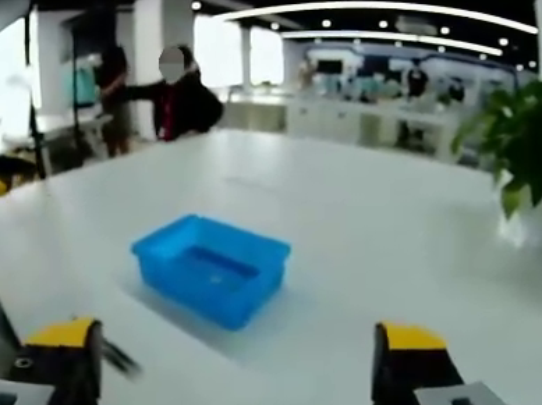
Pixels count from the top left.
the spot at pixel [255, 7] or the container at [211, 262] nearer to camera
the container at [211, 262]

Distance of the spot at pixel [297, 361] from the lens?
about 0.26 meters

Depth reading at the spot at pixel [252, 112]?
about 3.63 meters

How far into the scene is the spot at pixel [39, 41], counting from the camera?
about 2.58 meters

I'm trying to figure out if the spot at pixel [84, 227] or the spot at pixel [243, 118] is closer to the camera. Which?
the spot at pixel [84, 227]

